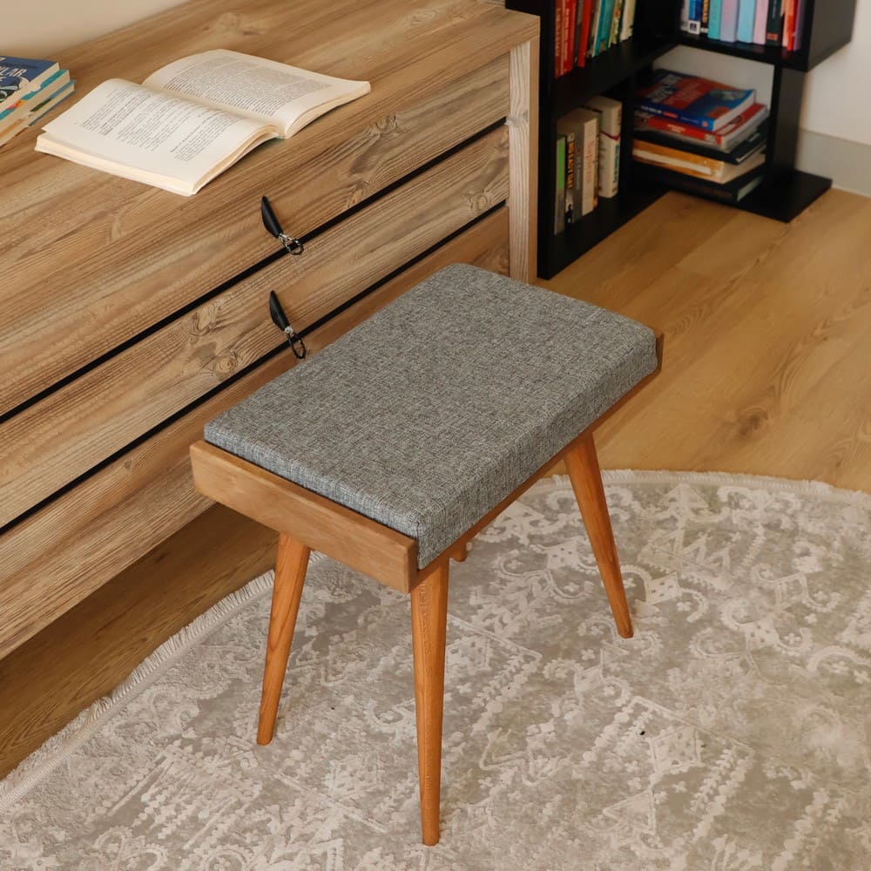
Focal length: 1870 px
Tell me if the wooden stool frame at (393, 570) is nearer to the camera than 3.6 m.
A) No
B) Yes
B) Yes
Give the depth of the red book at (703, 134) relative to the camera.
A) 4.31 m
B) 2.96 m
B) 2.96 m
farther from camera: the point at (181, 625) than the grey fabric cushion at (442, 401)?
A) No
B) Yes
B) Yes
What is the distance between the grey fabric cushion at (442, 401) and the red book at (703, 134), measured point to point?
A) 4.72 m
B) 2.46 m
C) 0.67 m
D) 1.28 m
D) 1.28 m
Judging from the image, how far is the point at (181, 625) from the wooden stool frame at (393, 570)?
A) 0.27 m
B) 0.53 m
B) 0.53 m
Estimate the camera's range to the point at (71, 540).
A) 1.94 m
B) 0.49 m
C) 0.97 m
A) 1.94 m
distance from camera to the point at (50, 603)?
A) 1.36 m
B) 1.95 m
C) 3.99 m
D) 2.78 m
B) 1.95 m
